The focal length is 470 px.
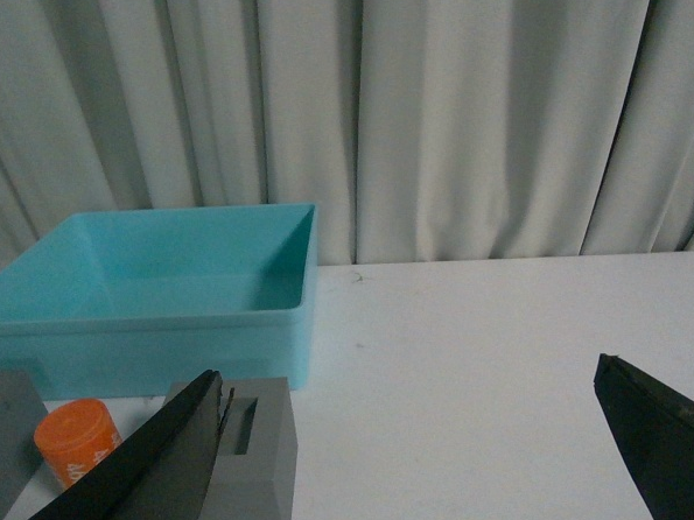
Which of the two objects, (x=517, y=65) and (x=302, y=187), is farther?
(x=302, y=187)

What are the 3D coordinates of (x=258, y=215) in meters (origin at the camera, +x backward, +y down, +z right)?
(-0.593, -0.057, -0.112)

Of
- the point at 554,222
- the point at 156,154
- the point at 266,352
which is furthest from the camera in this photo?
the point at 554,222

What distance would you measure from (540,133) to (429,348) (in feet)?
0.959

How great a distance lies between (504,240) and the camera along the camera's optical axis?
651 millimetres

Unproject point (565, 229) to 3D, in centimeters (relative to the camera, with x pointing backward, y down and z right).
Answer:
(-63.5, -4.3, 30.1)

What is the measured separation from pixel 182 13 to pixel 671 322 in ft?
2.072

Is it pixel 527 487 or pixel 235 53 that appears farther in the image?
pixel 235 53

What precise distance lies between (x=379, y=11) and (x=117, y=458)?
0.499 metres

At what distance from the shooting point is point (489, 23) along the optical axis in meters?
0.499

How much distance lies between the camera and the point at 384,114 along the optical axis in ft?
1.755

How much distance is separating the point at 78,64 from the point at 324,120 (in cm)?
28.6

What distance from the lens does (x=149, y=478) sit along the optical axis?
0.070m

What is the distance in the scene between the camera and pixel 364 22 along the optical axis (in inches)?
19.22

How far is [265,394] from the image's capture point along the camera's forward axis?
0.335m

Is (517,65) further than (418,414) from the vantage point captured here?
Yes

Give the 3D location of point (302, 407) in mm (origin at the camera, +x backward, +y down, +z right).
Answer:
(-435, 139, -42)

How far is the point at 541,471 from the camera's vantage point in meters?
0.366

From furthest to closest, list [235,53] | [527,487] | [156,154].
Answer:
[156,154] > [235,53] > [527,487]

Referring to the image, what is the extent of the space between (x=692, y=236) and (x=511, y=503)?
1.722 feet

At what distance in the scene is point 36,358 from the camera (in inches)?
16.27

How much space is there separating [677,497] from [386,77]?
0.497 metres

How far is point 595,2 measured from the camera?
47.5cm
